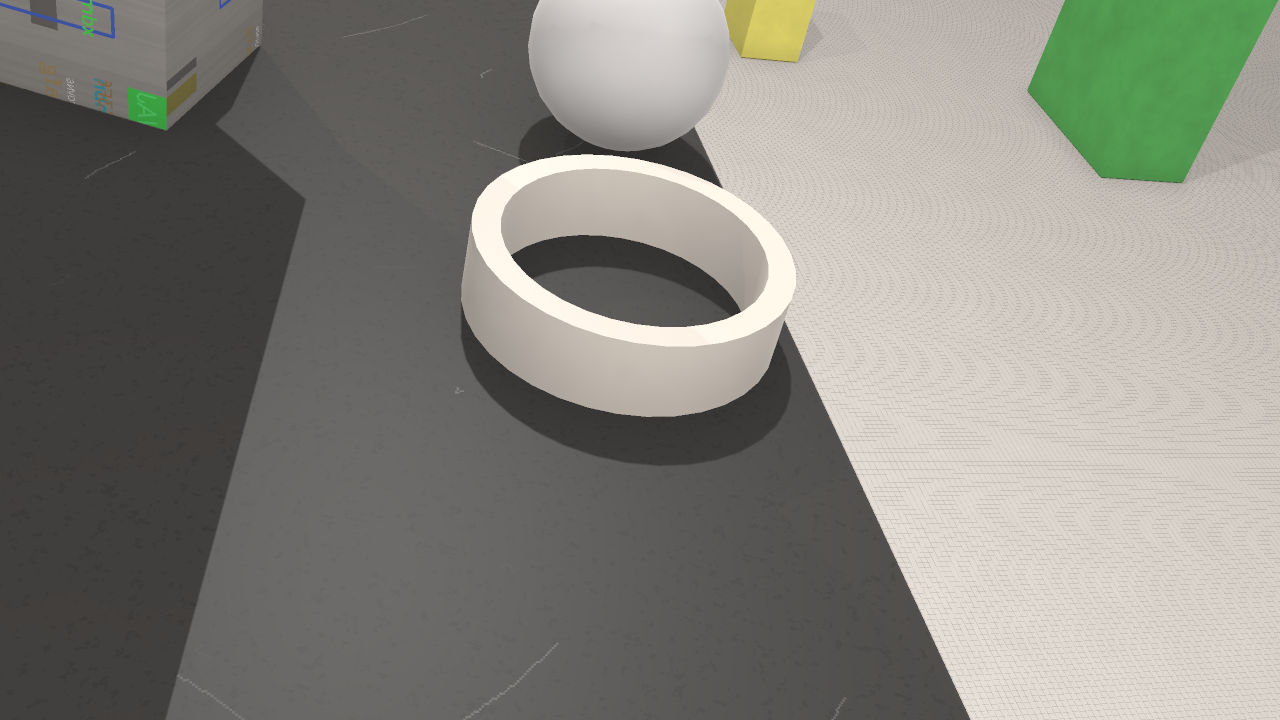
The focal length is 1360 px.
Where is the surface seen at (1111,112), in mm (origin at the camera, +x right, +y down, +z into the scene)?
(891, -468, 2569)

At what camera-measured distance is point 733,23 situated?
8.958ft

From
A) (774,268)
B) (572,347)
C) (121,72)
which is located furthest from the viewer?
(121,72)

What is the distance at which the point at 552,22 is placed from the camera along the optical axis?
16.82 inches

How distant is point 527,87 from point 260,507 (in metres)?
0.23

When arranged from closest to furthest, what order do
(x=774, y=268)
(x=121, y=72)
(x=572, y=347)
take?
(x=572, y=347), (x=774, y=268), (x=121, y=72)

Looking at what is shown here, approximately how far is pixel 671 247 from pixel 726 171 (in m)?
1.93

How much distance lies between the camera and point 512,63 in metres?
0.50

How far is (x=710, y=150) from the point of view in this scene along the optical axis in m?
2.37

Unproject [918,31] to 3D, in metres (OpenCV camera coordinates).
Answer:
(0.611, -0.721, 2.983)

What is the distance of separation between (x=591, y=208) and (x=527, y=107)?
78mm

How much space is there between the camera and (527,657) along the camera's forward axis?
289mm

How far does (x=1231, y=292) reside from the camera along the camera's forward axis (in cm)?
235.7

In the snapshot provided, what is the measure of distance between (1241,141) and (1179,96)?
0.46 m

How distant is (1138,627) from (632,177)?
1.44 m

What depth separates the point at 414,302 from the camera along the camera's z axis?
0.38 meters

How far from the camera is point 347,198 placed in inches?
16.10

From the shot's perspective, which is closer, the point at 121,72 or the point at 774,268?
the point at 774,268

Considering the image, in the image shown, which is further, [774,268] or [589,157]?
[589,157]

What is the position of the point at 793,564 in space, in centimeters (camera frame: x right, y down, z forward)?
(3.7, 4.9, 32.7)

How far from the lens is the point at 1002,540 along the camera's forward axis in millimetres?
1732

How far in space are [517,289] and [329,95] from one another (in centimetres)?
14.5
